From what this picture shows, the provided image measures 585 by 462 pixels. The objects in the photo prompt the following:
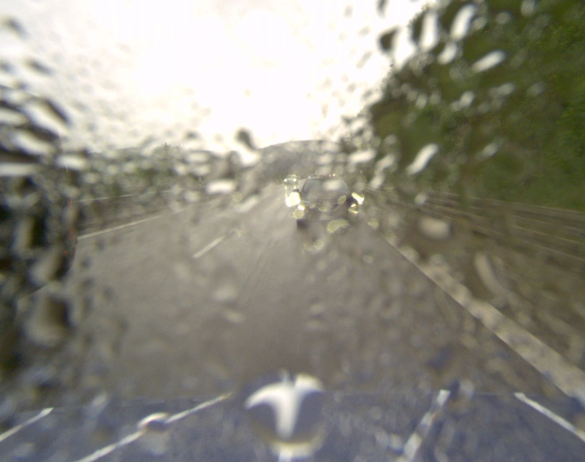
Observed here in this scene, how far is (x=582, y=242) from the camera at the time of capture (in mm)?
4896

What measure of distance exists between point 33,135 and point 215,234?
761cm

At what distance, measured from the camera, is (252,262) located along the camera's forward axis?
26.8 feet

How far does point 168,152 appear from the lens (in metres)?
43.4

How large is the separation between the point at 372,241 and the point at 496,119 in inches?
312

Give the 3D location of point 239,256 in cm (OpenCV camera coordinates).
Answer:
(-107, 48, 885)

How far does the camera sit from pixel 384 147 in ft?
104

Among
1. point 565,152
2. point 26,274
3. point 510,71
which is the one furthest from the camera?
point 510,71

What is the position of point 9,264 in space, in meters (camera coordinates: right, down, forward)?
(-2.74, 0.30, 4.26)

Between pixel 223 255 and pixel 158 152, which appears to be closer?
pixel 223 255

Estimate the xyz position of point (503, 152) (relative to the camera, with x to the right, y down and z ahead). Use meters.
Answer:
(7.09, -2.66, 13.83)

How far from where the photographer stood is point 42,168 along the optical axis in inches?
196

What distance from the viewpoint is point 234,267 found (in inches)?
312

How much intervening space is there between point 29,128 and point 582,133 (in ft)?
37.8

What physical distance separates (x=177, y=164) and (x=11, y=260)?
4075 cm

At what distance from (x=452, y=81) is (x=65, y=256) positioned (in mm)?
25319

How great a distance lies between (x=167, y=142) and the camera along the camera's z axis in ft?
142

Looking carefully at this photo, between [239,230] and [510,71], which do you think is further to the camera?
[510,71]

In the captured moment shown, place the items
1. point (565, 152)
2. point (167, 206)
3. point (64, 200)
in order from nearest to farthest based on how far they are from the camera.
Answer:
point (64, 200) → point (565, 152) → point (167, 206)

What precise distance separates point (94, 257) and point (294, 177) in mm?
54914

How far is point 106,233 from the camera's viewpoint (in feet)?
44.0

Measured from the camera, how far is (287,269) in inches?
287

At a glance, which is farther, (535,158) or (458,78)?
(458,78)
